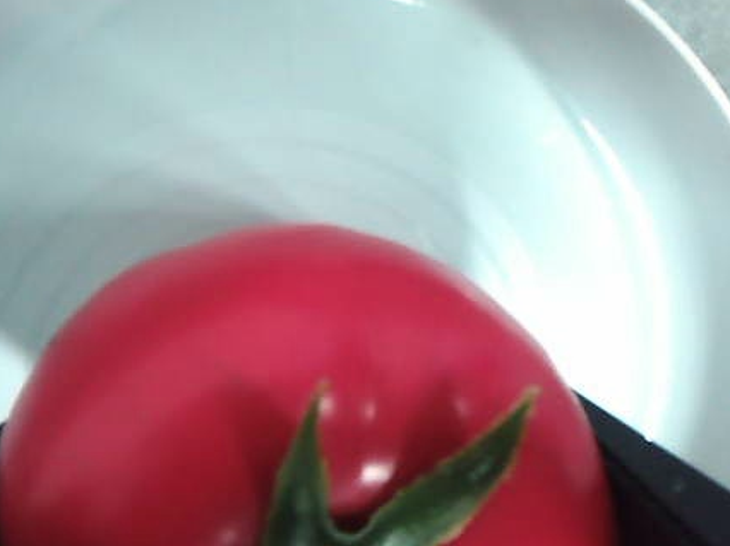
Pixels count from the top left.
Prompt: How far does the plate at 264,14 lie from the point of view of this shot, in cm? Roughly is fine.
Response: 12

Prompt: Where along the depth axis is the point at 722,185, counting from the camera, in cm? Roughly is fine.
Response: 13

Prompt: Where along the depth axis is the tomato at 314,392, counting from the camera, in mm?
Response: 76

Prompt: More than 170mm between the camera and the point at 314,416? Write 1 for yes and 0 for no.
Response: 0

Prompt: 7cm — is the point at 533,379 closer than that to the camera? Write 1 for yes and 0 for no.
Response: 0

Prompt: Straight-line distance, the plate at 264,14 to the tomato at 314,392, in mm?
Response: 72

